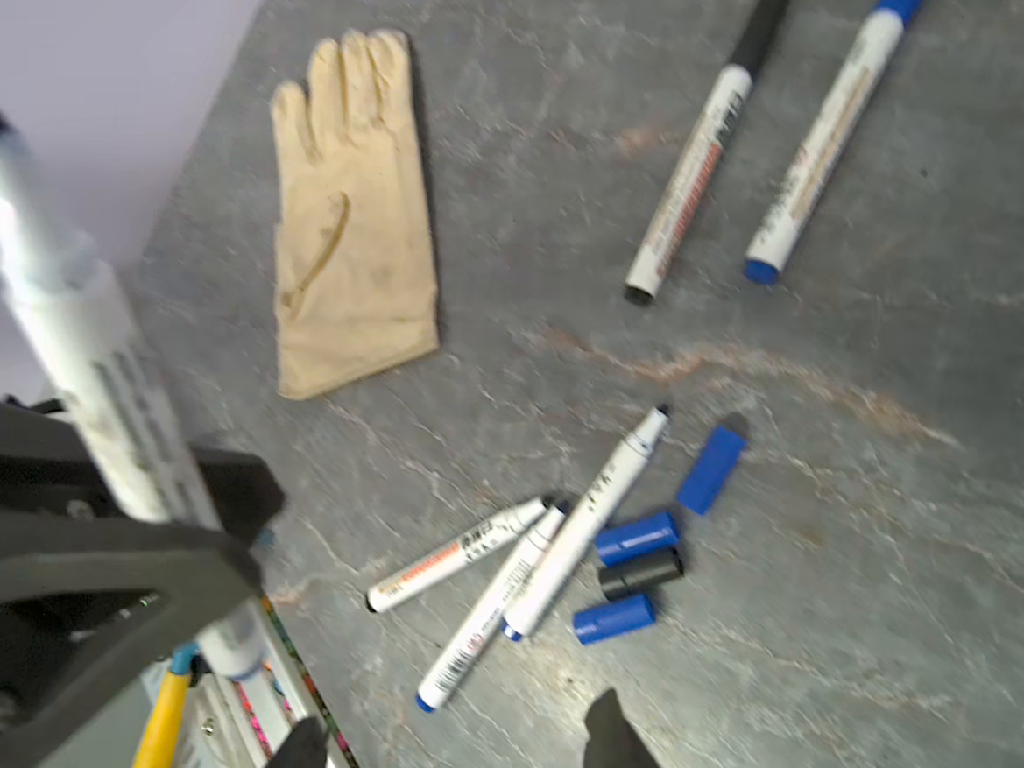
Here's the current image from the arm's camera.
From the camera's point of view, is the cream glove seen at (353, 234) or the black pen cap seen at (750, 52) farther away? Return JSON. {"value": "cream glove"}
What is the maximum extent of the cream glove seen at (353, 234)? Use inches. Return JSON. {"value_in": 9.3}
Range to the blue-capped pen seen at (884, 26)? Use inches. Return JSON. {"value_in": 9.0}
